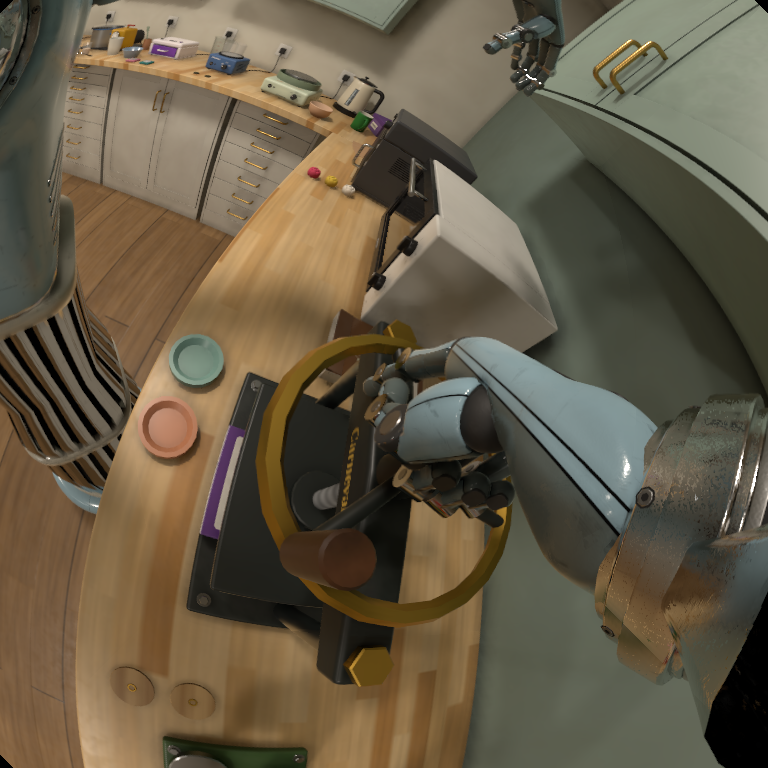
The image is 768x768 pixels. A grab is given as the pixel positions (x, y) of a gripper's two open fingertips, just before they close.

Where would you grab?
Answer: [[136, 423], [197, 415]]

